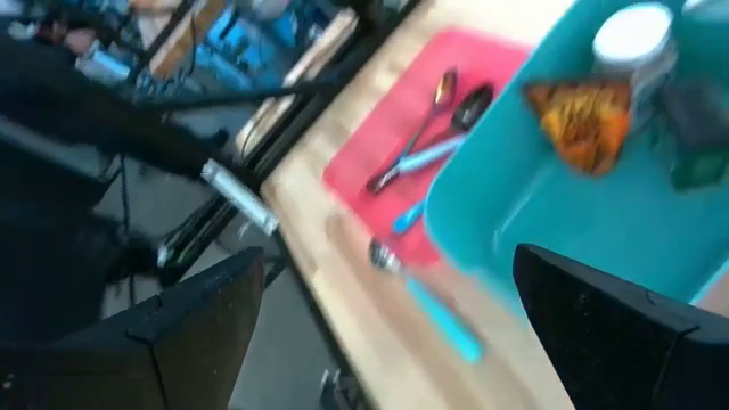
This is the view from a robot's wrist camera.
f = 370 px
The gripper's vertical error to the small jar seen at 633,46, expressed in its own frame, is 69mm up.
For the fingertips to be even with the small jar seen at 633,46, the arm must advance 200mm.
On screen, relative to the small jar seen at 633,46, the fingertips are lower.
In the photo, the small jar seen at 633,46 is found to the right of the gripper.
